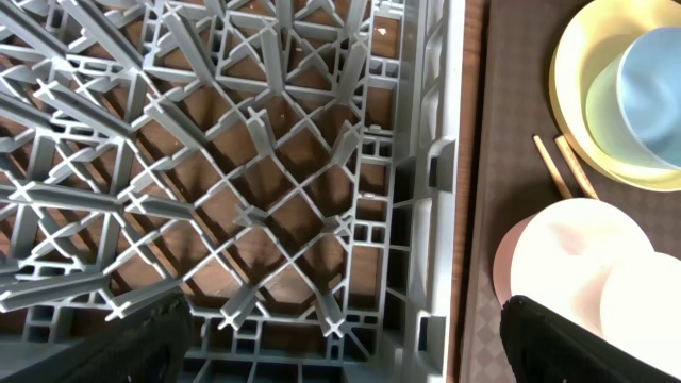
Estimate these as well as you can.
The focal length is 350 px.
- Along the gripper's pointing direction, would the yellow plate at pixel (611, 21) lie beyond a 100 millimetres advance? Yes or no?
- yes
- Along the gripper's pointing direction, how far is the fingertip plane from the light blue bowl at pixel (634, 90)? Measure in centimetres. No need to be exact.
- 25 centimetres
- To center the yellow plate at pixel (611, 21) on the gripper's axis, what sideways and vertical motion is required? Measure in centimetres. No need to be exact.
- right 25 centimetres, then up 7 centimetres
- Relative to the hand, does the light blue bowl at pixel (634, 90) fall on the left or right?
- right
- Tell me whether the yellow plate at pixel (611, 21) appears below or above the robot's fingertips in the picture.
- above
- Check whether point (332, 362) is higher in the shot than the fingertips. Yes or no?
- no
